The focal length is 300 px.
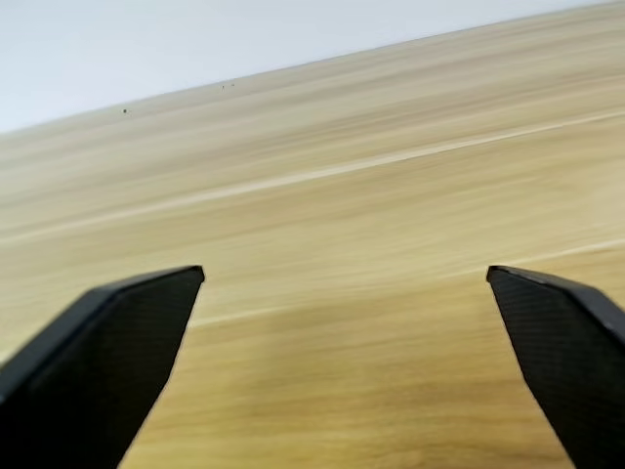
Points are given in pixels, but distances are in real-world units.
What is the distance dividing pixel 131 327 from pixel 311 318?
0.264 feet

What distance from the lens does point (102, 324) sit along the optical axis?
55 millimetres

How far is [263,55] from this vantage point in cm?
44.9

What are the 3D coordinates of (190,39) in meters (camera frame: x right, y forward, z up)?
(-0.187, 0.429, 0.306)

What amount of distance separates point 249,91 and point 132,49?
187mm

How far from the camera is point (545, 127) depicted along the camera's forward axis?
213mm

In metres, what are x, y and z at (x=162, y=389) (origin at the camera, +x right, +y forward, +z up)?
(-0.039, 0.074, -0.034)

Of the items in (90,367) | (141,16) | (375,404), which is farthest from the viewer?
(141,16)

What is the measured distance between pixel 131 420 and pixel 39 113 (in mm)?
649

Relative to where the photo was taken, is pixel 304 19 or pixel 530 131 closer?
pixel 530 131

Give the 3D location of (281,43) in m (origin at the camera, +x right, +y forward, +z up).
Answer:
(-0.057, 0.442, 0.309)

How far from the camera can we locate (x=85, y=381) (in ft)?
0.167

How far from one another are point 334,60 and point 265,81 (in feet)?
0.361

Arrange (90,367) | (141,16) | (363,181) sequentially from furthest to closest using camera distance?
(141,16) → (363,181) → (90,367)

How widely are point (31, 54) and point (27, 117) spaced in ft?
0.382

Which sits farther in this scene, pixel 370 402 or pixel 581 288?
pixel 370 402

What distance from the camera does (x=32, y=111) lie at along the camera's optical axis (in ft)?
1.565

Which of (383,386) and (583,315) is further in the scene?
(383,386)

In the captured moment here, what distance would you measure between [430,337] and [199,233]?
0.503ft

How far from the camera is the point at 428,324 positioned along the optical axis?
0.399 feet

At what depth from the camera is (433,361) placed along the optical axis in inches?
4.39

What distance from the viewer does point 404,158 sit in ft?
0.709

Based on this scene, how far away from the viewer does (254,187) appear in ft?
0.741
